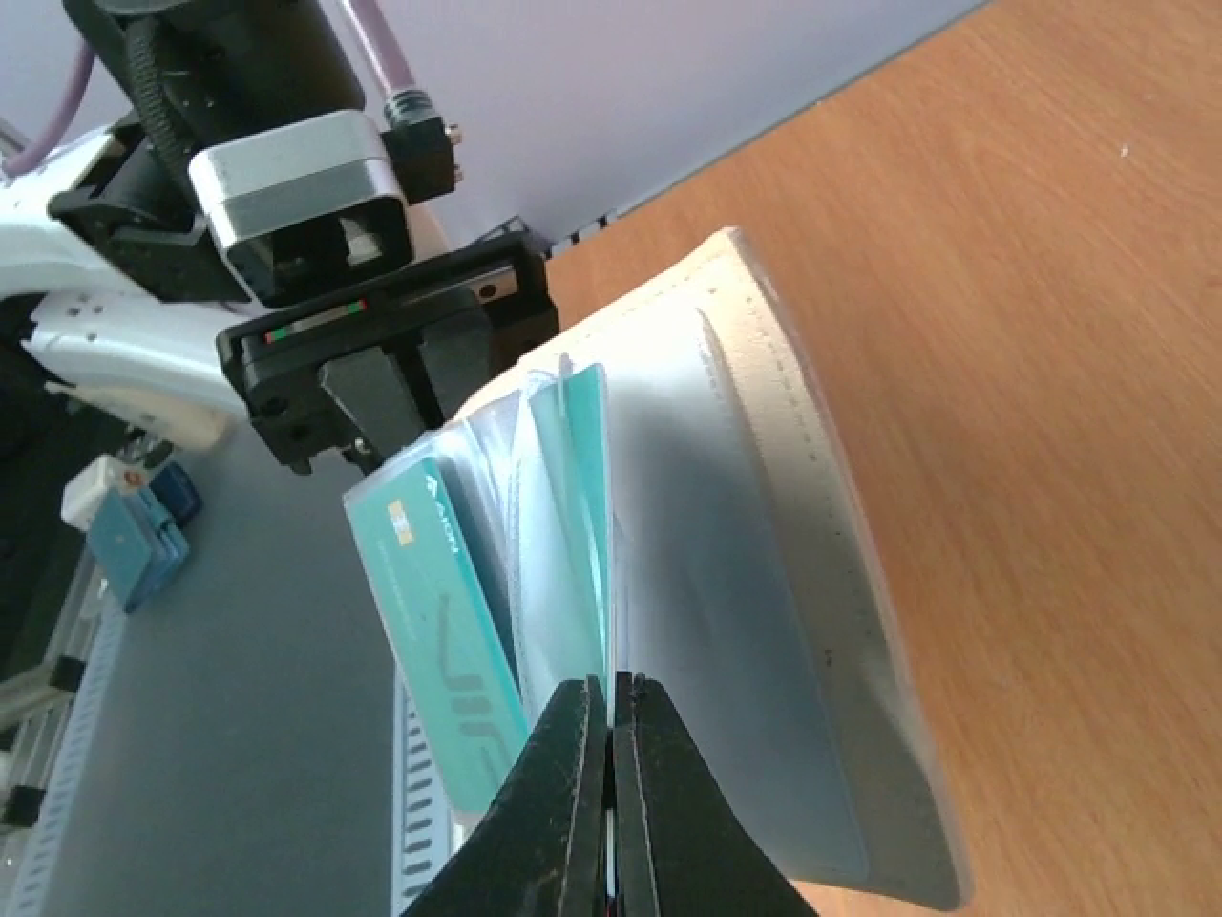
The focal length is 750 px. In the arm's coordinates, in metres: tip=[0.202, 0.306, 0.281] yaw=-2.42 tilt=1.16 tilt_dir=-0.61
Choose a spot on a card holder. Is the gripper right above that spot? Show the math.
Card holder: at (783, 575)
Going straight down, the gripper lands at: (610, 719)
Offset right in the picture ≈ 0.019 m
Offset up in the picture ≈ 0.025 m
Picture right, in the arm's axes = (cos(yaw), sin(yaw)) = (cos(-2.42), sin(-2.42)) = (-0.751, -0.661)
Picture up, in the arm's axes = (-sin(yaw), cos(yaw)) = (0.661, -0.751)
Move = offset right × picture right + offset up × picture up = 0.019 × (-0.751, -0.661) + 0.025 × (0.661, -0.751) = (0.002, -0.031) m
New position = tip + move = (0.202, 0.306) + (0.002, -0.031) = (0.204, 0.275) m
Distance to move = √(0.002² + (-0.031)²) = 0.031 m
Lined up (within 0.02 m)? 0.031 ≥ 0.02, so no
